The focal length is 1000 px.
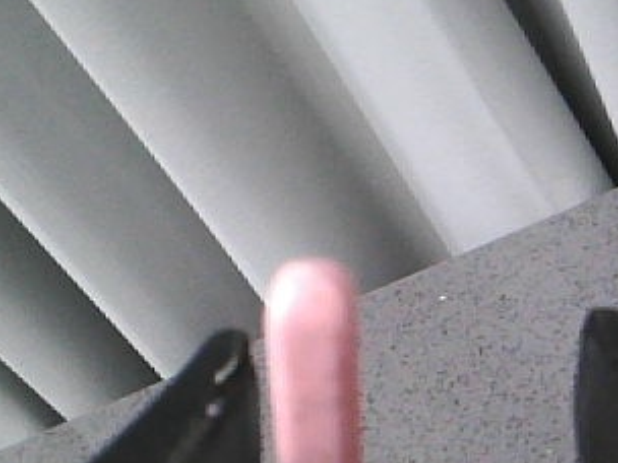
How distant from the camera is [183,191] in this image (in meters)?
0.490

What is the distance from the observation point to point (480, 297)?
446 mm

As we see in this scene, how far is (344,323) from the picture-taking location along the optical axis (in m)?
0.085

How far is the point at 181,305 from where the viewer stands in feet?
1.841

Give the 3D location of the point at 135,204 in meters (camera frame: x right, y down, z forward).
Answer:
(-0.090, -0.015, 0.535)

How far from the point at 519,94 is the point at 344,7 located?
0.087 meters

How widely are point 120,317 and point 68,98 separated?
4.82 inches

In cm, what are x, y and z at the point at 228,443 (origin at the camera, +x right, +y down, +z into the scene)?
(-0.7, 1.9, 9.7)

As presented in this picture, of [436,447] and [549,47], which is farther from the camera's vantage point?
[549,47]

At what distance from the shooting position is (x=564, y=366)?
15.06 inches

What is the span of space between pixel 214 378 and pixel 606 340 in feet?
0.131

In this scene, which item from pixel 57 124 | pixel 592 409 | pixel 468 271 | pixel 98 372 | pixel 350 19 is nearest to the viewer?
pixel 592 409

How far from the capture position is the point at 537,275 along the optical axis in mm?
434

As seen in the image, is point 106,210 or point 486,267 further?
point 106,210

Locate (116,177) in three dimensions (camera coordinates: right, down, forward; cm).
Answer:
(-9.8, -2.8, 52.7)

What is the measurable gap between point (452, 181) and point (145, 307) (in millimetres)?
185

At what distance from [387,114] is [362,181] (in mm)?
58

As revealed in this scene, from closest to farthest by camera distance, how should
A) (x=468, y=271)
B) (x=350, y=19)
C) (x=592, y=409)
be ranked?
(x=592, y=409), (x=350, y=19), (x=468, y=271)

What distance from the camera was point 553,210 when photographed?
46.1 centimetres

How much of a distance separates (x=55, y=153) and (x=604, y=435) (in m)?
0.447

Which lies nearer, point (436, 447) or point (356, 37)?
point (436, 447)

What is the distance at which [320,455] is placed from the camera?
0.090 m

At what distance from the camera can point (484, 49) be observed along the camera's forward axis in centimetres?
42.2
